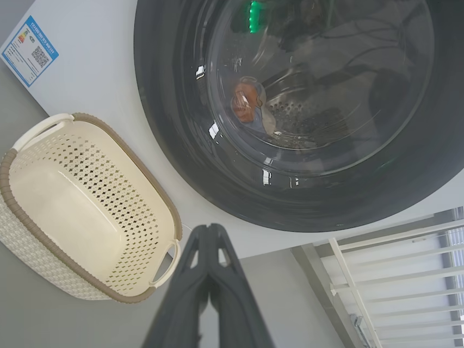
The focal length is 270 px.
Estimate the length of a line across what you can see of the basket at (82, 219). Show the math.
Real span ≈ 22.7 cm
Opposite edges: (33, 269), (140, 162)
Span in pixels = √((140 − 33)² + (269 − 162)²) = 151 px
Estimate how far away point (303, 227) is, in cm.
42.7
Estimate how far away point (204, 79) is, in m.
0.374
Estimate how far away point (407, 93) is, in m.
0.325
